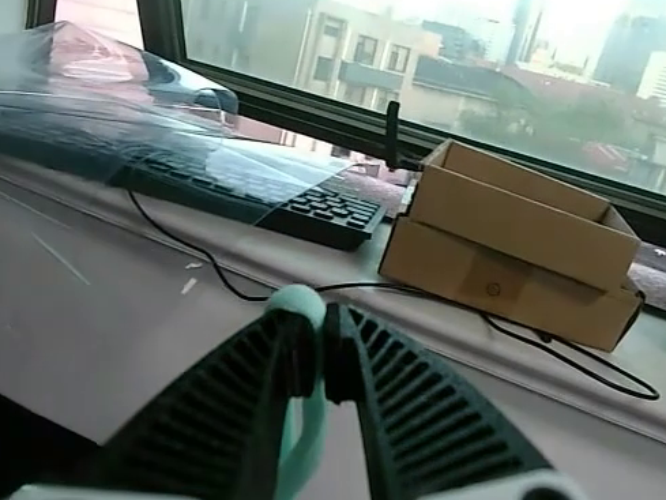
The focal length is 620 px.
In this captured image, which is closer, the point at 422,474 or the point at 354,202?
the point at 422,474

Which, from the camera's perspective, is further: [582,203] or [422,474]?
[582,203]

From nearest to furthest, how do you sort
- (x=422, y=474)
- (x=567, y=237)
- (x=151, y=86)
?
(x=422, y=474) < (x=567, y=237) < (x=151, y=86)

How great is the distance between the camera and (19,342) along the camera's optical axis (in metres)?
0.536

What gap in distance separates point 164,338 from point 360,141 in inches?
13.72

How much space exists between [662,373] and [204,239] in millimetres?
314

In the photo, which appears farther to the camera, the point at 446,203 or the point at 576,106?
the point at 576,106

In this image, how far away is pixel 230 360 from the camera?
11.4 centimetres

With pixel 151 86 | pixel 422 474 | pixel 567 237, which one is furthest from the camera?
pixel 151 86

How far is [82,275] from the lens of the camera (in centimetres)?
48.8

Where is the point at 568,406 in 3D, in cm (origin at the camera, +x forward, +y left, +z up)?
(38.9, -14.7, -9.7)

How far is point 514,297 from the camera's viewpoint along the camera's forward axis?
0.394 metres

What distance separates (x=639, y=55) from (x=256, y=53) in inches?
16.72

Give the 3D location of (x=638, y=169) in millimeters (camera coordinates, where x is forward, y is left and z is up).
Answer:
(642, -323, 85)

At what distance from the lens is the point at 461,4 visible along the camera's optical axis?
62.6 centimetres

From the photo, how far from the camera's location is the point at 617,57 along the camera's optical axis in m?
0.595

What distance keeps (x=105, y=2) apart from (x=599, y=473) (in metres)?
0.667

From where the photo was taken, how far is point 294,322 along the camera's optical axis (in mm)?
127

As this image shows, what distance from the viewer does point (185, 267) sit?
45.3 centimetres

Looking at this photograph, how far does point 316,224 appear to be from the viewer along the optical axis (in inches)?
17.52

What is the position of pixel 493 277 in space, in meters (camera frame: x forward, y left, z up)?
(0.391, -0.102, -0.017)

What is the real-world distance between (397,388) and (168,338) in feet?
1.331
